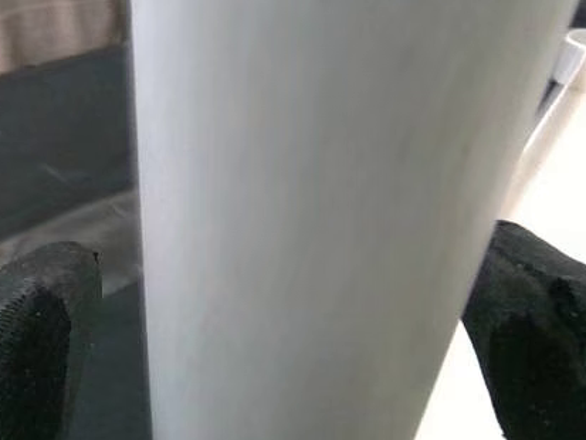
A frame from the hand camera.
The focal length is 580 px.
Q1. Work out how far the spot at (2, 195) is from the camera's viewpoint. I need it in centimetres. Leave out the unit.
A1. 30.8

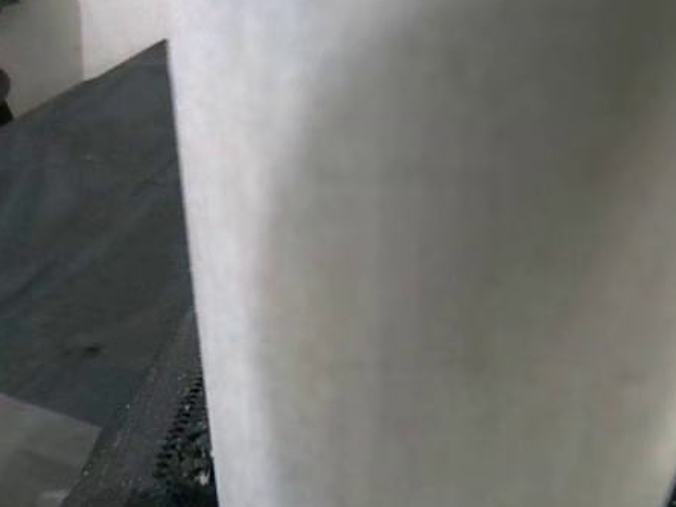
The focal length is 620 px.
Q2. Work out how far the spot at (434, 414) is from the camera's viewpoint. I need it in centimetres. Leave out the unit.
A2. 5.6

